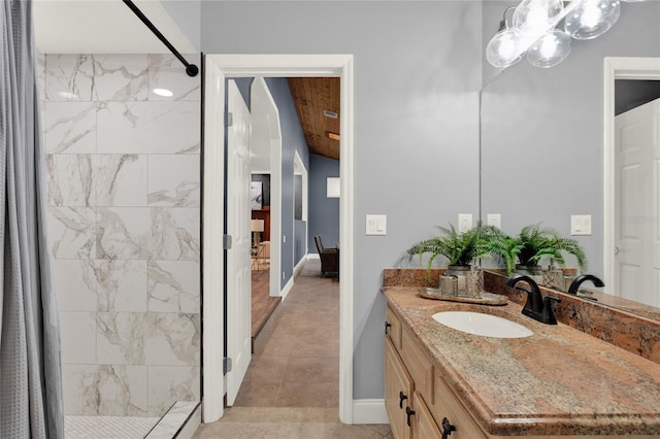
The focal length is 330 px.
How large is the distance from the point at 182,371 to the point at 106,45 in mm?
1893

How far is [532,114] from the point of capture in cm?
159

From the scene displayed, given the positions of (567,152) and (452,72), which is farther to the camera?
(452,72)

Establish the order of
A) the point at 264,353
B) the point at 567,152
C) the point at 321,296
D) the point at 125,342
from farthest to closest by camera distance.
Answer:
the point at 321,296
the point at 264,353
the point at 125,342
the point at 567,152

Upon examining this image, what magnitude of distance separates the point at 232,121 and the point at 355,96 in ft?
2.63

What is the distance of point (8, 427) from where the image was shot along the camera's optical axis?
2.52 ft

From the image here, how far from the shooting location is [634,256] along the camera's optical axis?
103 centimetres

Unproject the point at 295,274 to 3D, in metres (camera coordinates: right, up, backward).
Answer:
(-0.73, -1.16, -6.91)

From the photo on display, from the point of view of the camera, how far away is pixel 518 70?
5.52 ft

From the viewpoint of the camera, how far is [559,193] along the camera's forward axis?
1401 millimetres

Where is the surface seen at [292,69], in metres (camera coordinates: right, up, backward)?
(-0.22, 0.89, -1.95)

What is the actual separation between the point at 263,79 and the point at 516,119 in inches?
95.3

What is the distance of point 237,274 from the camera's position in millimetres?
2291

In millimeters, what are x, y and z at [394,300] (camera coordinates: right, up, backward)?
(318, -399, -1620)

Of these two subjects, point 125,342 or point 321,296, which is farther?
point 321,296

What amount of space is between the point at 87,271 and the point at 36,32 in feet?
4.20

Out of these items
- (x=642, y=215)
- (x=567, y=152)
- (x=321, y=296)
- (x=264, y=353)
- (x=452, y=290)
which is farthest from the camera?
(x=321, y=296)

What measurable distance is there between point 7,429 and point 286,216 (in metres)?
4.94

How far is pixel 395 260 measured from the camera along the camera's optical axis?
1962 millimetres

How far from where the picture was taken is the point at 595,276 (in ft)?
3.99

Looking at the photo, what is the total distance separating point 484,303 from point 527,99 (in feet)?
3.37

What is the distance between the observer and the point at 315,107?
232 inches

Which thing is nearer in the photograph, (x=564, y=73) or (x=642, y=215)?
(x=642, y=215)
